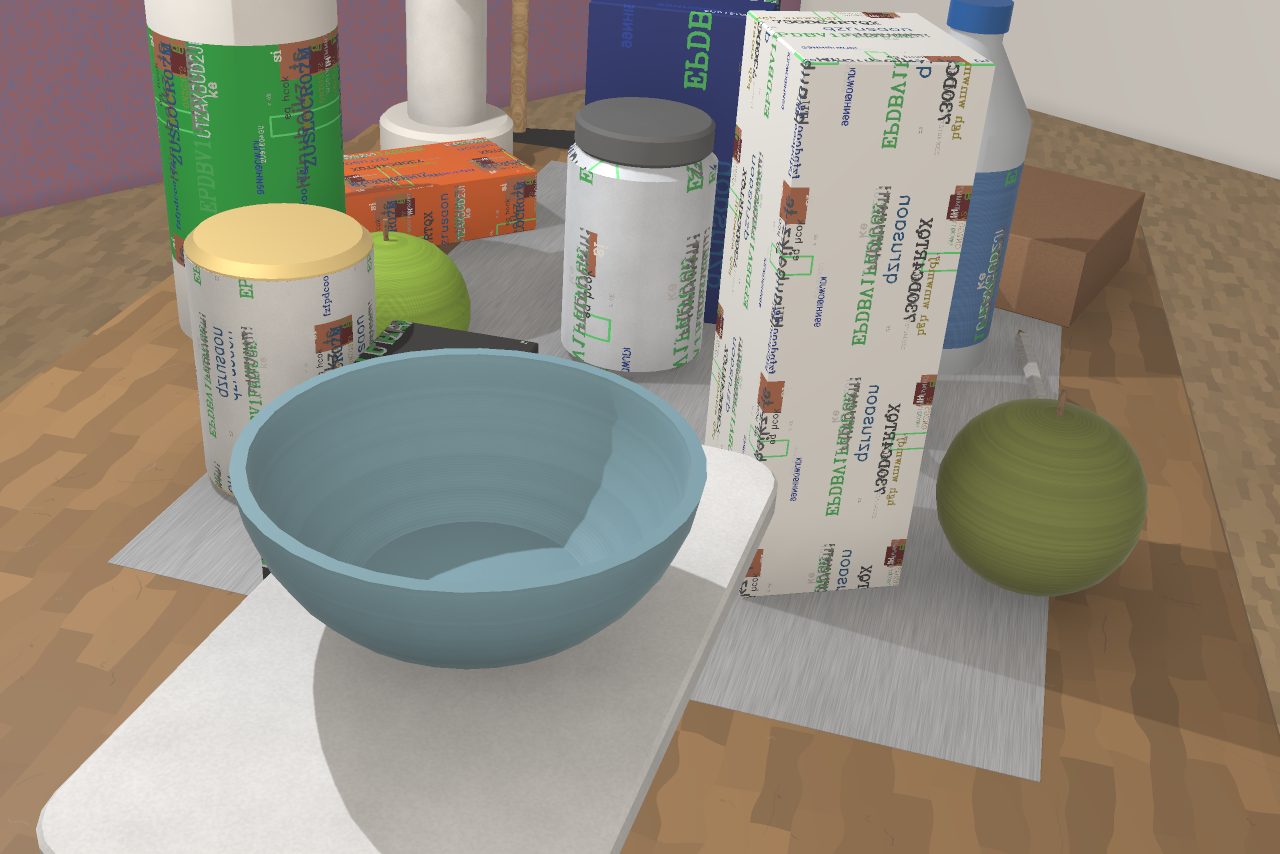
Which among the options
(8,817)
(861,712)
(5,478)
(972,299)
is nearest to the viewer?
(8,817)

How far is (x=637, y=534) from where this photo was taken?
29.2 centimetres

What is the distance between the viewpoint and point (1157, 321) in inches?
32.02

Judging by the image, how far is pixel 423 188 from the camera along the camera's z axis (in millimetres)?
820

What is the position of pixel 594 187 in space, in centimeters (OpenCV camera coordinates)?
(-2.2, -11.3, 66.2)

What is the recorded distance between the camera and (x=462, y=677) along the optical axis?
270mm

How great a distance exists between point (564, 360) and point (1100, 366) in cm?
51.8

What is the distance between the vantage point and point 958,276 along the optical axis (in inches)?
27.84

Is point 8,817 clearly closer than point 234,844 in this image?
No

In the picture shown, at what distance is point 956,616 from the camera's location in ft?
1.803

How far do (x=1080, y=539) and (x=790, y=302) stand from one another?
0.475 feet

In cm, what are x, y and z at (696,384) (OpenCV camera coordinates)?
(2.9, -2.1, 70.7)

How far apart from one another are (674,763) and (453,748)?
8.92 inches

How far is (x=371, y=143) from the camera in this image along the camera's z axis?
3.287 feet

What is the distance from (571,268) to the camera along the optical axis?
2.280 ft

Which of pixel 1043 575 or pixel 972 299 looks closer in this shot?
pixel 1043 575

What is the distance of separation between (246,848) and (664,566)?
0.286ft
